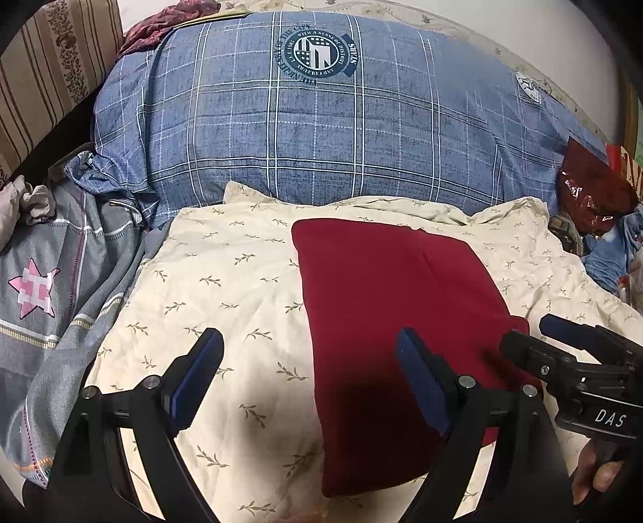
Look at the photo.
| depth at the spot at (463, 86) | 34.4 cm. |
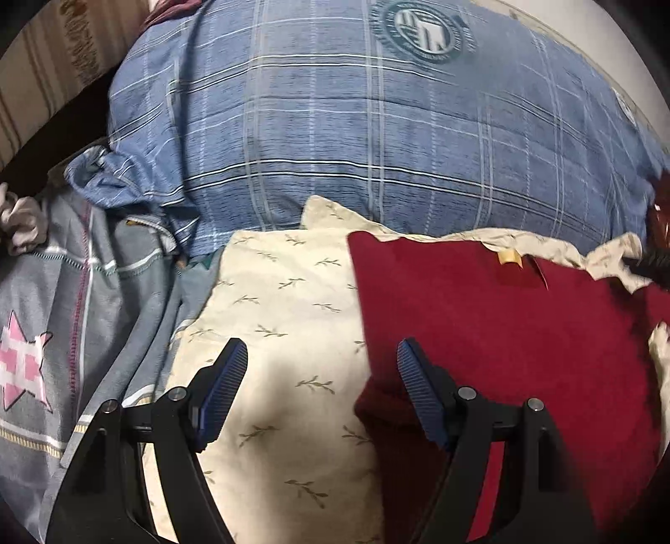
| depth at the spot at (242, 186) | 29.9 cm. |
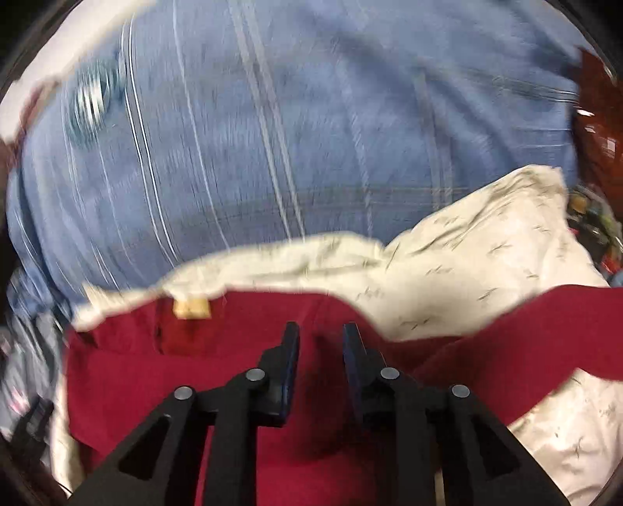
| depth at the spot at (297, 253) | 24.9 cm. |
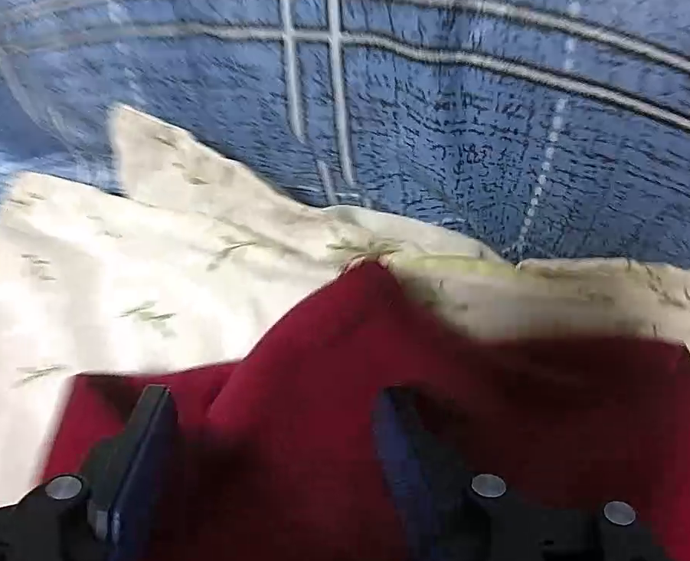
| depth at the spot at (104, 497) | 6.6 cm. |
